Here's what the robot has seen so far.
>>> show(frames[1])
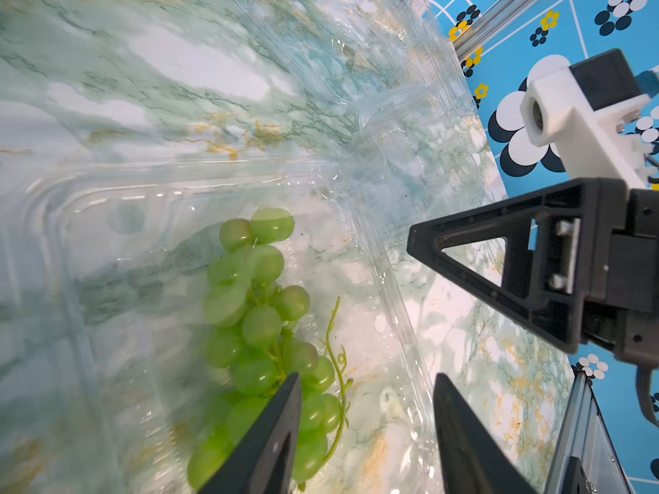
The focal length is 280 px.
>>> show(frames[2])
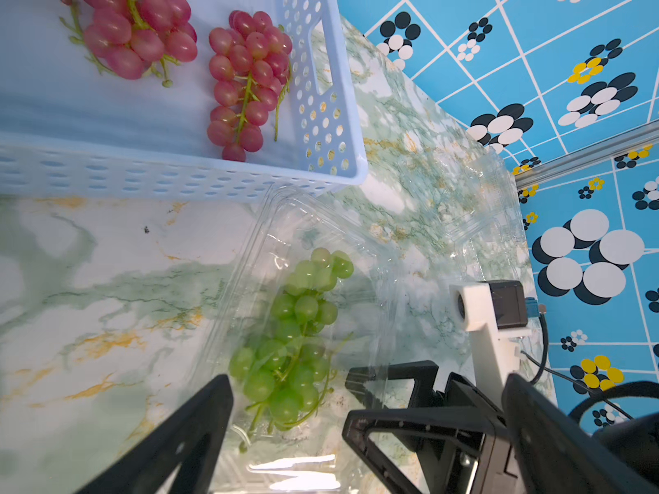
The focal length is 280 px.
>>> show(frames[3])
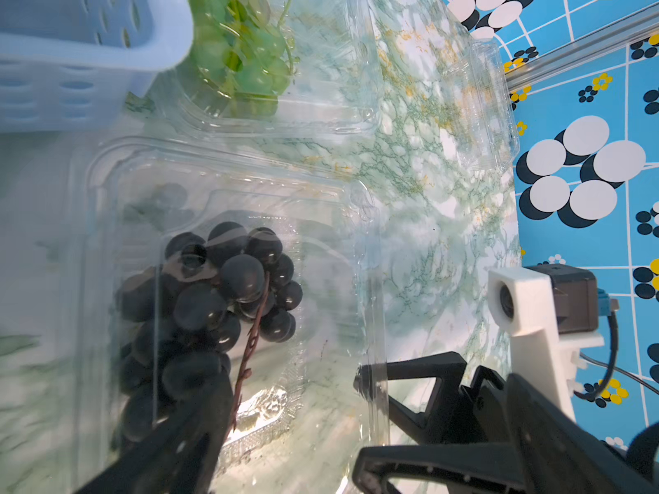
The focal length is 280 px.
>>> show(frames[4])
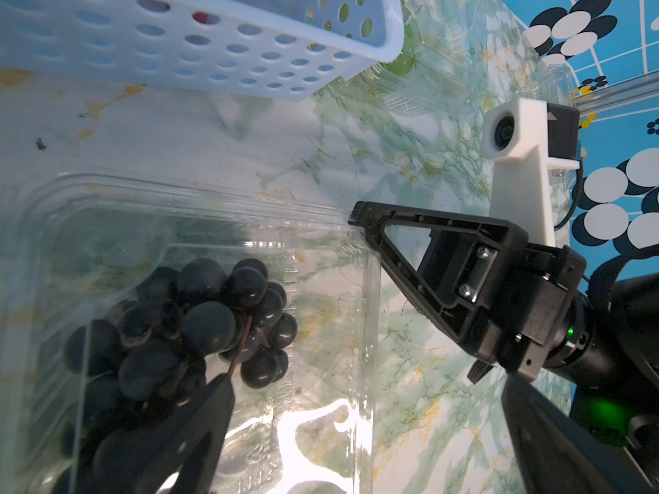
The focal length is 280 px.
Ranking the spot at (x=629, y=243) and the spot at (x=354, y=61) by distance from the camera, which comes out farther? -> the spot at (x=629, y=243)
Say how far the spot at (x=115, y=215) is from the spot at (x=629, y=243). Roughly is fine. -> about 86 cm
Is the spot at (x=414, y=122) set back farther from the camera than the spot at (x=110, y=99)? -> yes
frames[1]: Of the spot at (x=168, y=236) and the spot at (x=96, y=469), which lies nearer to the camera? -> the spot at (x=96, y=469)
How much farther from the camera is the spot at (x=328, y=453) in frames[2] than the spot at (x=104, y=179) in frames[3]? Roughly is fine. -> 10 cm
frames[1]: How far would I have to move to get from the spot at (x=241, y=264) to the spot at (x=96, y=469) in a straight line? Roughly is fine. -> about 9 cm
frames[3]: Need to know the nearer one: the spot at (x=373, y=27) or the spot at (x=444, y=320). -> the spot at (x=373, y=27)
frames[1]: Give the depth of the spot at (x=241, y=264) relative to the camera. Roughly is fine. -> about 15 cm
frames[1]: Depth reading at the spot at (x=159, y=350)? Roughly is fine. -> about 15 cm
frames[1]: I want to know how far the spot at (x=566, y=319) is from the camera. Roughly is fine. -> about 10 cm
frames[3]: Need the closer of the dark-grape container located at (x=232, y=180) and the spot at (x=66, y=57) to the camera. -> the spot at (x=66, y=57)
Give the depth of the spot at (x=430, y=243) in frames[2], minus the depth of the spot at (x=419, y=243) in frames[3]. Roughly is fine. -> 9 cm
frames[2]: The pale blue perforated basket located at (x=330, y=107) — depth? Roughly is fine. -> about 24 cm
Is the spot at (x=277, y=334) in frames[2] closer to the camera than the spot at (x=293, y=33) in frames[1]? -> yes
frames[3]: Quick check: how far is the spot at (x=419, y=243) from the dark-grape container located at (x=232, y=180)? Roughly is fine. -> about 22 cm
